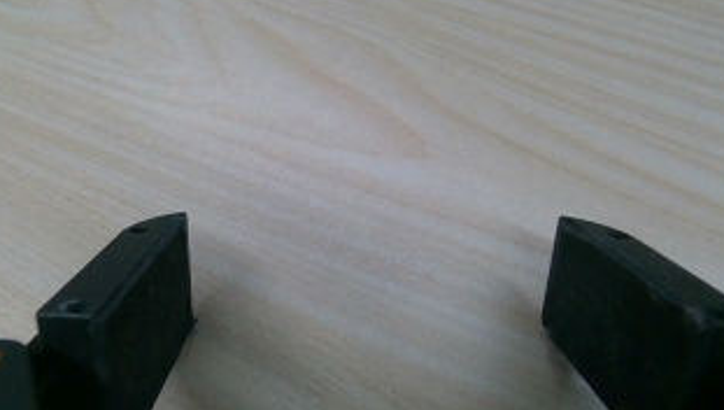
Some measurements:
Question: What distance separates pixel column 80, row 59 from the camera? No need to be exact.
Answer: Roughly 0.13 m

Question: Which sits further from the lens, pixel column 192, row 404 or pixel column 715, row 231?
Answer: Pixel column 715, row 231

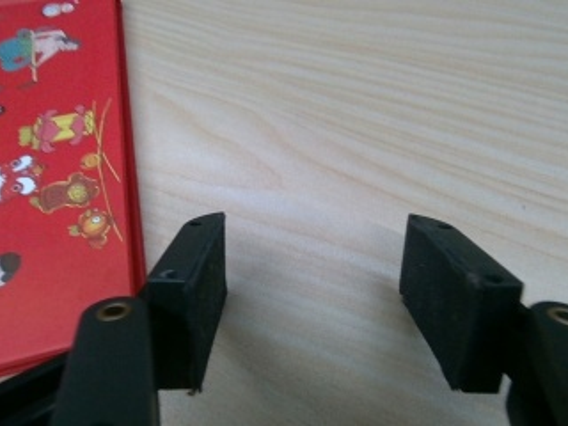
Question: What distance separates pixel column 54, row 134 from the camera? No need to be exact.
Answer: Roughly 0.13 m

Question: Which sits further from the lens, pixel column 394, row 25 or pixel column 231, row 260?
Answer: Pixel column 394, row 25

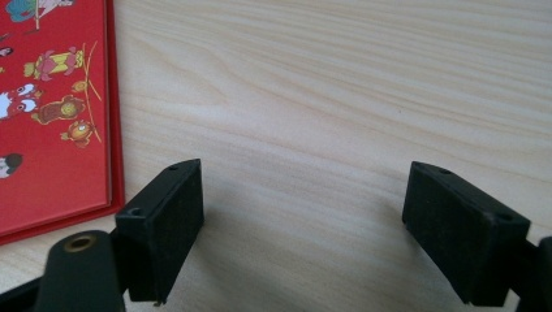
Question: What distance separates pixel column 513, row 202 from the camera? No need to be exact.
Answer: Roughly 0.11 m

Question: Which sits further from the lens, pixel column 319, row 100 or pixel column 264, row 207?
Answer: Pixel column 319, row 100

